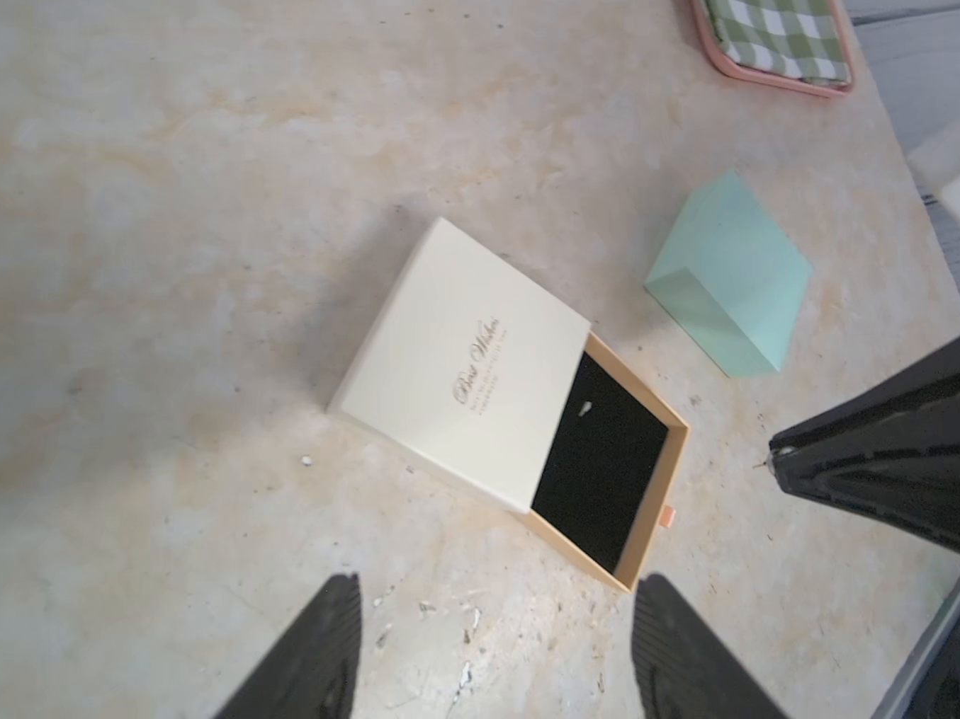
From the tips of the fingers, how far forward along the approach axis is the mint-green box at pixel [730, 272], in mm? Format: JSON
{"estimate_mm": 212}

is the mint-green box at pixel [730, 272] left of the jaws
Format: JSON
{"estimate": false}

